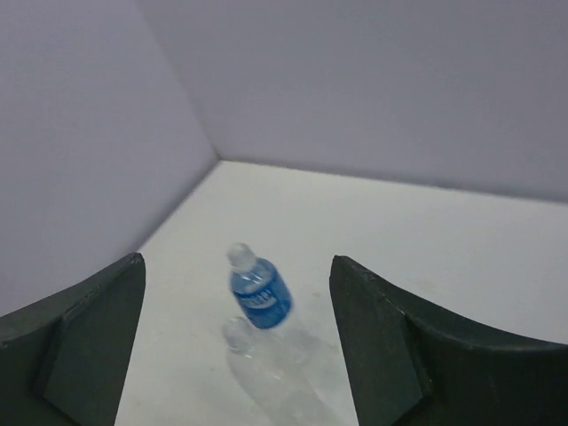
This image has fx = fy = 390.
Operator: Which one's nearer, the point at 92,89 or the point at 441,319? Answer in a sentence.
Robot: Of the point at 92,89 and the point at 441,319, the one in front from the camera's view is the point at 441,319.
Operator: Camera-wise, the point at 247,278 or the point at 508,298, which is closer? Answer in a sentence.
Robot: Measured from the camera, the closer of the point at 247,278 and the point at 508,298 is the point at 247,278.
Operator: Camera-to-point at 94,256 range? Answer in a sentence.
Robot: Seen from the camera, the point at 94,256 lies at a depth of 30.5 in.
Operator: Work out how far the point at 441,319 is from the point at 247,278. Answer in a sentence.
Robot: distance from the point at 441,319 to the point at 247,278 is roughly 14.6 in
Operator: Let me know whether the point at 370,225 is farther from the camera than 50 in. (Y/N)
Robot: N
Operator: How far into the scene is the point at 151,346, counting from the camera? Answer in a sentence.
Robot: From the look of it, the point at 151,346 is 25.1 in from the camera.
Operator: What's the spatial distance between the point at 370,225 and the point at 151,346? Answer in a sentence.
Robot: The point at 151,346 lies at a distance from the point at 370,225 of about 17.0 in.
